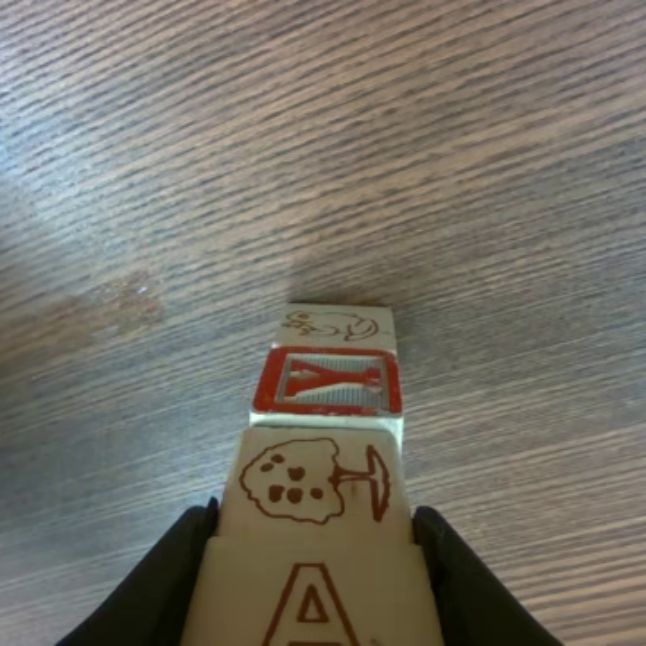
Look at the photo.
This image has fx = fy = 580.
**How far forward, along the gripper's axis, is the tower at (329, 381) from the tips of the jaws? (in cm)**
3.5

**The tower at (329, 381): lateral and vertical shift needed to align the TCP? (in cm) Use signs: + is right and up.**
[+0.3, +0.9]

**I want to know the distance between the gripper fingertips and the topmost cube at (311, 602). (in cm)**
2.5

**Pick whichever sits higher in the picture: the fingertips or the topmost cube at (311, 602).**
the fingertips

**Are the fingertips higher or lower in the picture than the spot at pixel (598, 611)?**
higher

